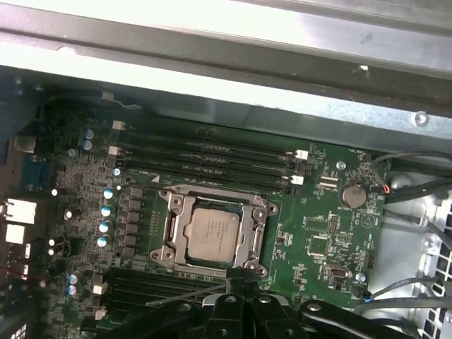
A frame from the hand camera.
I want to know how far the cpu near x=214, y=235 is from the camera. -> 23.8 centimetres
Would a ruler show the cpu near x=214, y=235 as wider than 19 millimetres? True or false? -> true
